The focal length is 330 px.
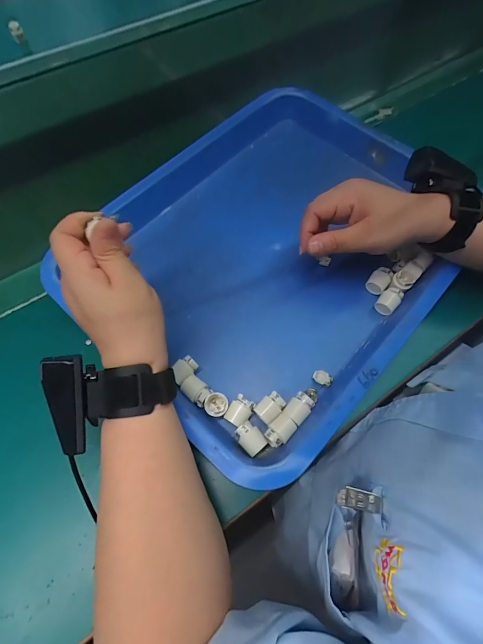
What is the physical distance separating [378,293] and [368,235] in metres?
0.089

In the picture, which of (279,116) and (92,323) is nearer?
(92,323)

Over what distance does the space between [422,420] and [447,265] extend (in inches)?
7.66

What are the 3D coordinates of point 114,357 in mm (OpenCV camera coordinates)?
(-89, 25, 230)

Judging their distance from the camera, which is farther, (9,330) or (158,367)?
(9,330)

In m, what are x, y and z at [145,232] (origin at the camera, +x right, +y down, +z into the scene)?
(-0.120, -0.112, 0.409)

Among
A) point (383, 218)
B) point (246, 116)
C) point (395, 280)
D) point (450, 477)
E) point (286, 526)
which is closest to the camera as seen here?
point (450, 477)

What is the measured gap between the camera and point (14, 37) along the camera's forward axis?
2.043ft

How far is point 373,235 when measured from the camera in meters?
0.299

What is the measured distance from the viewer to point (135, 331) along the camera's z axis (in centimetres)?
23.1

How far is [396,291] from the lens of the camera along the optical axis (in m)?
0.355

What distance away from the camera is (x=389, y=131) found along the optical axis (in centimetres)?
58.7

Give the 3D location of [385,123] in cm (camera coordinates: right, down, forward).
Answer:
(24.1, -33.2, 55.0)

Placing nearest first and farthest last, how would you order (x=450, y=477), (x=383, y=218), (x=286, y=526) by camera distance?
(x=450, y=477) → (x=383, y=218) → (x=286, y=526)

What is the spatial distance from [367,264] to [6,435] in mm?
440

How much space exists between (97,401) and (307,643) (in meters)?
0.192

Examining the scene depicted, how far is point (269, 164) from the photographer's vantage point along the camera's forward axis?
48.6cm

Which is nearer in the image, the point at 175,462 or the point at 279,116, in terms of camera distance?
the point at 175,462

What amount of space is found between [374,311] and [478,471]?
8.22 inches

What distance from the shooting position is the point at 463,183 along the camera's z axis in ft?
1.115

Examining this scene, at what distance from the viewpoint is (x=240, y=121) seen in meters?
0.468

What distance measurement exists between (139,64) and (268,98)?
35.4 centimetres

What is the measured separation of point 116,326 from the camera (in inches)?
8.95
